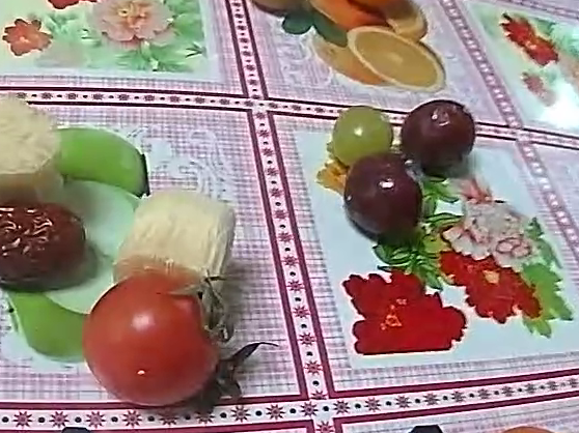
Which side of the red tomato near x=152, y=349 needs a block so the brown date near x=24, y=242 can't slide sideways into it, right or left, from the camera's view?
left
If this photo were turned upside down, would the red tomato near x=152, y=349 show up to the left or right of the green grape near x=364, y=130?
right
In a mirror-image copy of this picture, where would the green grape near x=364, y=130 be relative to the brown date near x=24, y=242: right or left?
left
